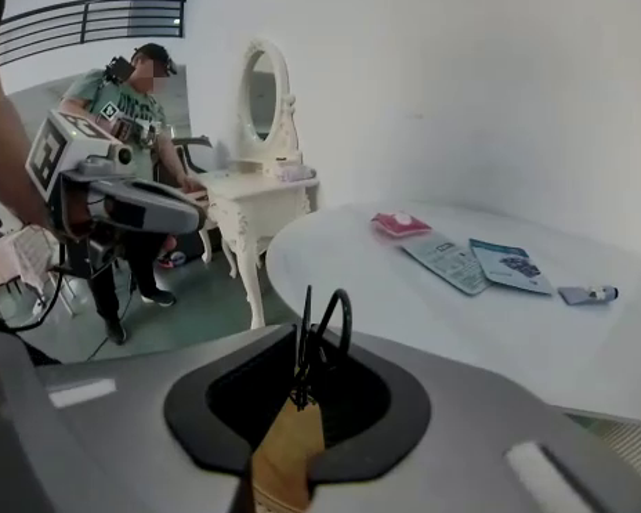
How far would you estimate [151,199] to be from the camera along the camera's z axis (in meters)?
0.14

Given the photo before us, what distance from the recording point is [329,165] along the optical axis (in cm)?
89.2

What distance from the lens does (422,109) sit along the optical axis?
52.5cm

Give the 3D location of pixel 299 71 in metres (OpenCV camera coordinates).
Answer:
(-0.094, -0.891, 0.777)

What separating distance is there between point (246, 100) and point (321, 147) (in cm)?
81.7

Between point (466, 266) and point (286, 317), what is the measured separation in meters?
1.10

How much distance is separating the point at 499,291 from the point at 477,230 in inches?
8.52

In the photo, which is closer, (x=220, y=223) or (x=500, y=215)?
(x=500, y=215)

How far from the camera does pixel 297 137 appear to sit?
96.7 centimetres

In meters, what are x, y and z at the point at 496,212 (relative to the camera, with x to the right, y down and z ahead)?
(0.508, -0.113, 0.495)

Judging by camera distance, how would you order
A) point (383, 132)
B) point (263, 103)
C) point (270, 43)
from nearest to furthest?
point (383, 132) → point (270, 43) → point (263, 103)

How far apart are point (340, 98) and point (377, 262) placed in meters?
0.76

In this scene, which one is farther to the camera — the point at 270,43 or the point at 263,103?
the point at 263,103

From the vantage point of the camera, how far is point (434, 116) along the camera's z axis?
20.08 inches

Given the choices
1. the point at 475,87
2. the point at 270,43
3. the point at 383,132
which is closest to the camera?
the point at 475,87

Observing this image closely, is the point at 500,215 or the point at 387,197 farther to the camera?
the point at 387,197

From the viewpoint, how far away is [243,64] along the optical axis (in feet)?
3.22

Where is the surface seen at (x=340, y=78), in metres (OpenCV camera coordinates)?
(0.091, -0.709, 0.661)

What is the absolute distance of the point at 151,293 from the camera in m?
1.31

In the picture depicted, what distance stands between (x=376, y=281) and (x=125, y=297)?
2.09 meters

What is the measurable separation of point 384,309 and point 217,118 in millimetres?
2213

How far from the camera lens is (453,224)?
0.42 metres

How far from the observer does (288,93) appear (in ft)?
2.87
